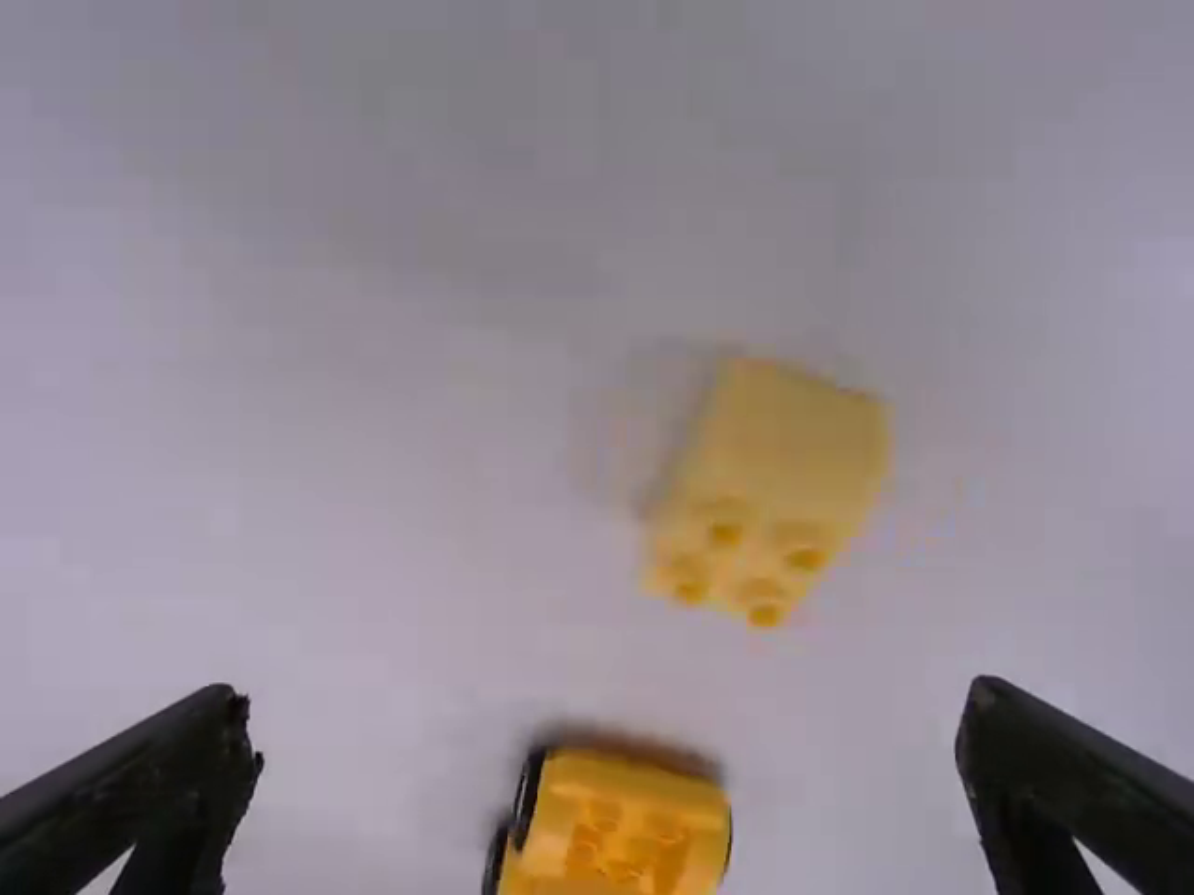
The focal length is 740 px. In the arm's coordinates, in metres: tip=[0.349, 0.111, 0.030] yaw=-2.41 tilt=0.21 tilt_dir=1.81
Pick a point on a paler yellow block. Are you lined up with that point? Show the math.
Paler yellow block: pixel (780, 467)
Where the gripper would land: (635, 438)
Gap right in the image: about 0.026 m
Gap up in the image: about 0.008 m (measured in the arm's xy plane; from this camera angle, the point appears below the landing spot)
Image right, in the arm's axes = (cos(yaw), sin(yaw)) = (cos(-2.41), sin(-2.41)) = (-0.744, -0.668)
Image up, in the arm's axes = (-sin(yaw), cos(yaw)) = (0.668, -0.744)
Move = gap right * image right + gap up * image up = 0.026 * (-0.744, -0.668) + 0.008 * (0.668, -0.744) = (-0.014, -0.023) m
New position = tip + move = (0.349, 0.111) + (-0.014, -0.023) = (0.335, 0.088) m
Length of the move = sqrt((-0.014)^2 + (-0.023)^2) = 0.027 m
Lined up (within 0.02 m)? 0.027 >= 0.02, so no
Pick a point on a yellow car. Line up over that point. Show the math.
Yellow car: pixel (603, 825)
Where the gripper would land: (635, 438)
Gap right in the image: about -0.005 m
Gap up in the image: about -0.111 m
Image right, in the arm's axes = (cos(yaw), sin(yaw)) = (cos(-2.41), sin(-2.41)) = (-0.744, -0.668)
Image up, in the arm's axes = (-sin(yaw), cos(yaw)) = (0.668, -0.744)
Move = gap right * image right + gap up * image up = -0.005 * (-0.744, -0.668) + (-0.111) * (0.668, -0.744) = (-0.070, 0.086) m
New position = tip + move = (0.349, 0.111) + (-0.070, 0.086) = (0.279, 0.197) m
Length of the move = sqrt((-0.070)^2 + 0.086^2) = 0.111 m
Lined up already (within 0.02 m)? 0.111 >= 0.02, so no
